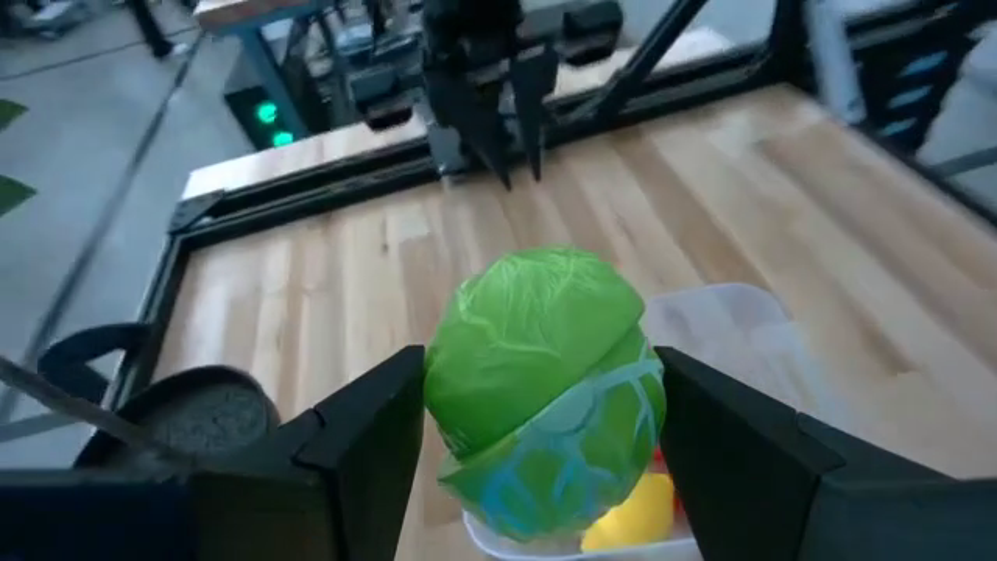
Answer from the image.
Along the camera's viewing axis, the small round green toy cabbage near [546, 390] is 83mm out.
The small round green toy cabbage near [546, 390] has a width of 43mm.
